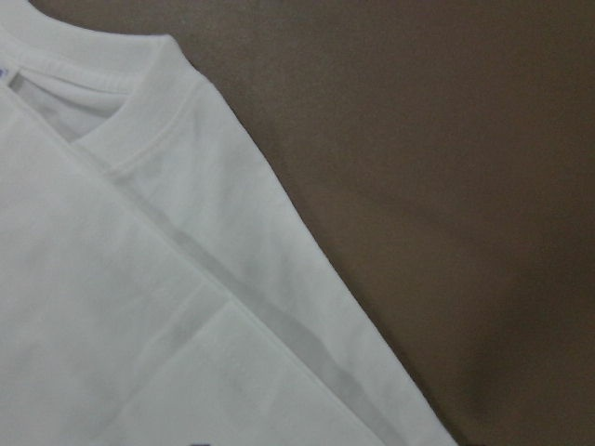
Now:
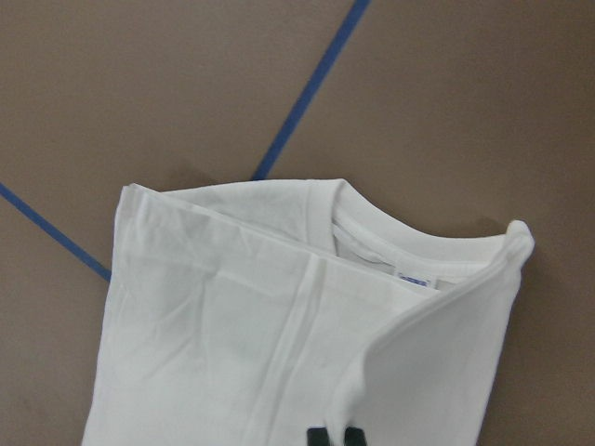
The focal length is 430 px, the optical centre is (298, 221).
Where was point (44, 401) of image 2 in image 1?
out of view
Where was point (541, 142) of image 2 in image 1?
out of view
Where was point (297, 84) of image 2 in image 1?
out of view
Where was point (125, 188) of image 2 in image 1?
out of view
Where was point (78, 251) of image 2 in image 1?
out of view
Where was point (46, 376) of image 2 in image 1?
out of view
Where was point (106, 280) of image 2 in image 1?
out of view
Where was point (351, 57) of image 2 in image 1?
out of view
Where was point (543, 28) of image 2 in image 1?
out of view
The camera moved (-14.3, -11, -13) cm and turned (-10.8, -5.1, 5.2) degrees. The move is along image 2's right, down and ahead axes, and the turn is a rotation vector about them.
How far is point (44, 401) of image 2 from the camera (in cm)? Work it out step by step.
In image 1: out of view, so can't triangulate
Estimated depth ≈ 42.5 cm
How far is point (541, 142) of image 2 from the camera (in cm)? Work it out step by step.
In image 1: out of view, so can't triangulate
Estimated depth ≈ 28.5 cm
